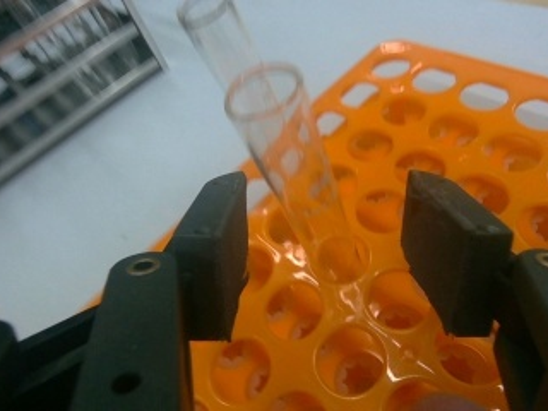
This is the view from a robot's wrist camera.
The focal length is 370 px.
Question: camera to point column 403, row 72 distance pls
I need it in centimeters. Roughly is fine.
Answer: 17

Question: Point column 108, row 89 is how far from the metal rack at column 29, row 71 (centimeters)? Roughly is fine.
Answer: 5

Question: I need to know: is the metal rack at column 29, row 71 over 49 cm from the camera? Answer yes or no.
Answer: no

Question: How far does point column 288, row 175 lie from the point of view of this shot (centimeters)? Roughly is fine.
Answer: 8

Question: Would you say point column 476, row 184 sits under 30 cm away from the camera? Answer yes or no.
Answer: yes

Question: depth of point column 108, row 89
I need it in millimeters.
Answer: 298

